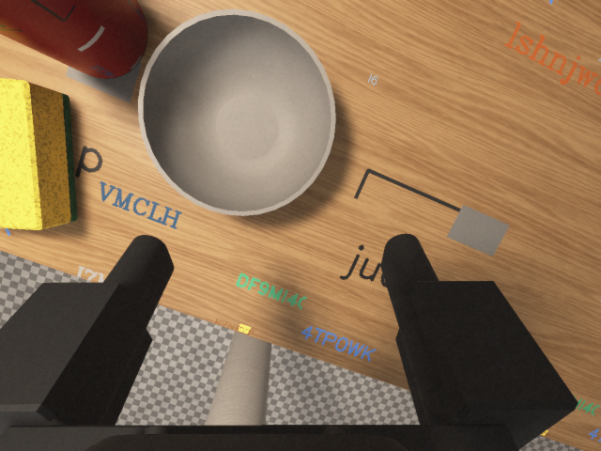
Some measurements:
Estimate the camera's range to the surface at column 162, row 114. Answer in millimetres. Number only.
197
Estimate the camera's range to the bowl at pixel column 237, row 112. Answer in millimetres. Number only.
221
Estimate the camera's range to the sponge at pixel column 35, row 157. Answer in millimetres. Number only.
191
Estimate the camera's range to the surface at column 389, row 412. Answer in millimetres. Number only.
1322
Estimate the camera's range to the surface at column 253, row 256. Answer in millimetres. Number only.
248
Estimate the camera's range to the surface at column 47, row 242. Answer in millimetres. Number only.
237
